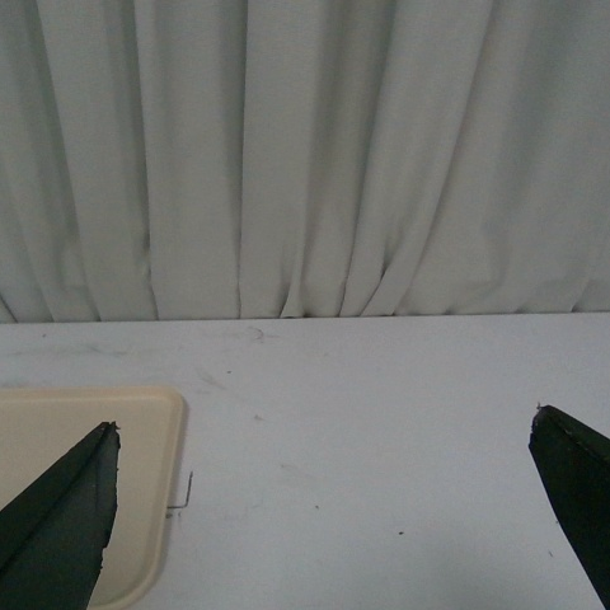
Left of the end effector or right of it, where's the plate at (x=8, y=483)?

It's left for the plate at (x=8, y=483).

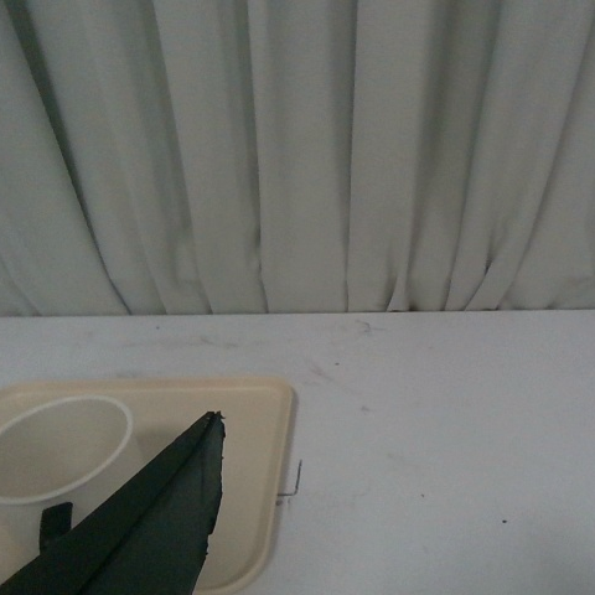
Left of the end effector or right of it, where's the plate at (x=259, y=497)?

It's left for the plate at (x=259, y=497).

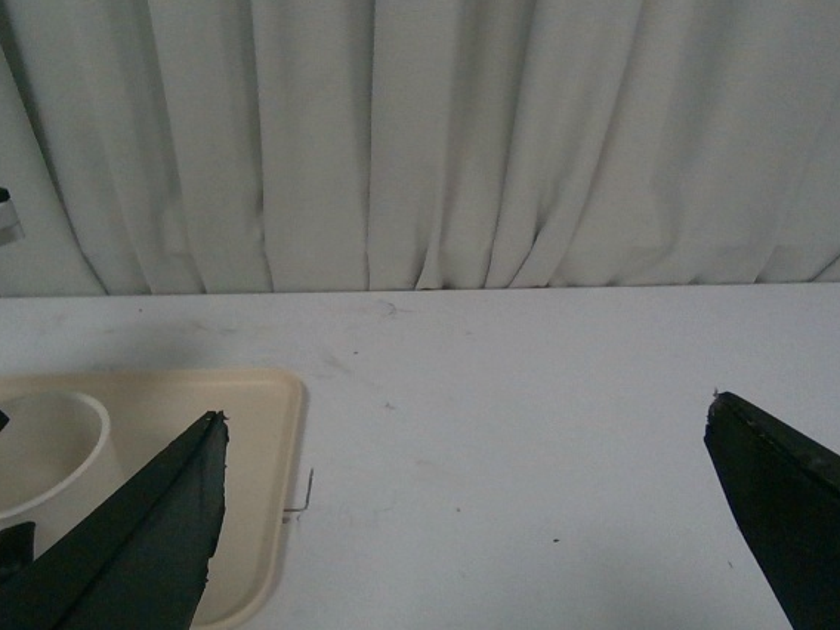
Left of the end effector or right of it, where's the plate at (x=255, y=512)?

It's left for the plate at (x=255, y=512).

